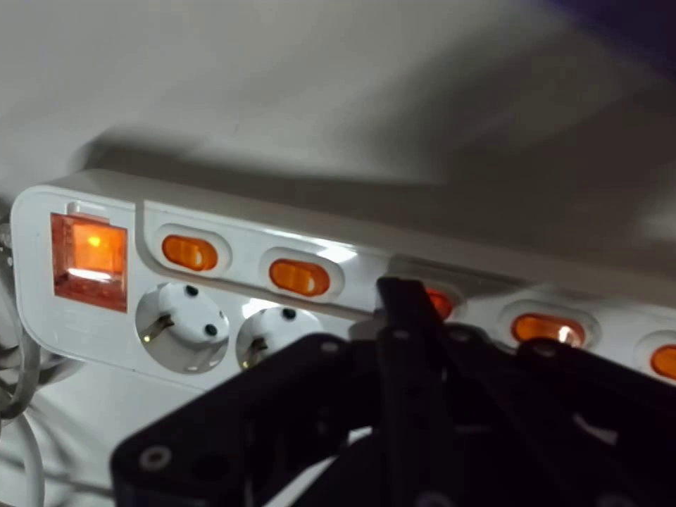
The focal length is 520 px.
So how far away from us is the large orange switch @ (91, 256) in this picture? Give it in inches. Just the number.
7.6

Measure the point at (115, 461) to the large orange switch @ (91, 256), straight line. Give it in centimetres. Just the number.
13.1

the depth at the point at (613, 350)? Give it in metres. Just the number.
0.171

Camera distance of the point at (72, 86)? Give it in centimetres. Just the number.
21.4

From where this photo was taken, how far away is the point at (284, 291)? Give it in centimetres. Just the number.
18.5

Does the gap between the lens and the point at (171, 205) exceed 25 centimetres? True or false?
False.

